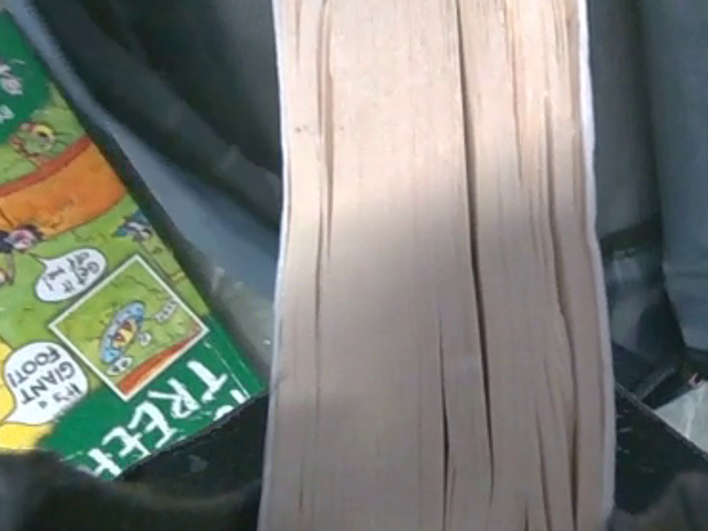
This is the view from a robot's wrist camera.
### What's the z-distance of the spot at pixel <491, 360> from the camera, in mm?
Roughly 84mm.

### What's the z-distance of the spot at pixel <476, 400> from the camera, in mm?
Roughly 83mm.

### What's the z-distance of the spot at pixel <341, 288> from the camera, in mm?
Roughly 84mm.

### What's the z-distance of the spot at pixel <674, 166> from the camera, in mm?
Roughly 282mm.

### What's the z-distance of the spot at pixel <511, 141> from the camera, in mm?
Roughly 81mm.

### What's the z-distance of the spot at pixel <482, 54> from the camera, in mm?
Roughly 80mm.

